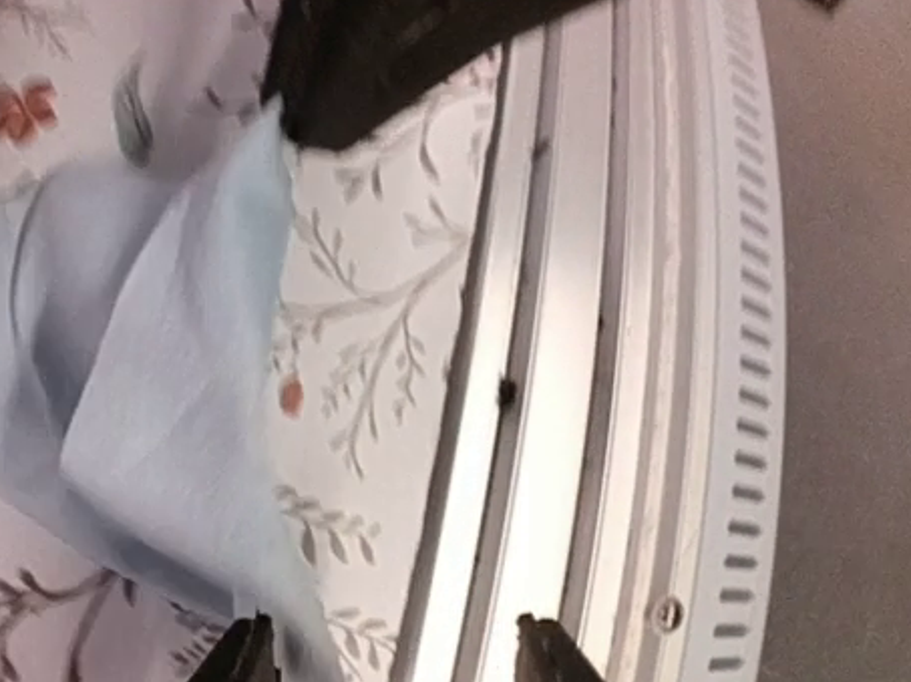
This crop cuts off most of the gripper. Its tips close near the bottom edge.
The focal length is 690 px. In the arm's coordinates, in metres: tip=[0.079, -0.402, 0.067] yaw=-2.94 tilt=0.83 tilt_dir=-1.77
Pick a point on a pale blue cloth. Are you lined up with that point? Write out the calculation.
Pale blue cloth: pixel (85, 320)
Going straight down, the gripper lands at: (302, 603)
Error right in the image ≈ -0.051 m
Error up in the image ≈ 0.057 m
Image right, in the arm's axes = (cos(yaw), sin(yaw)) = (cos(-2.94), sin(-2.94)) = (-0.980, -0.200)
Image up, in the arm's axes = (-sin(yaw), cos(yaw)) = (0.200, -0.980)
Move = error right × image right + error up × image up = -0.051 × (-0.980, -0.200) + 0.057 × (0.200, -0.980) = (0.061, -0.046) m
Target = tip + move = (0.079, -0.402) + (0.061, -0.046) = (0.140, -0.448) m
Distance to move = √(0.061² + (-0.046)²) = 0.076 m
Lined up (within 0.02 m)? 0.076 ≥ 0.02, so no
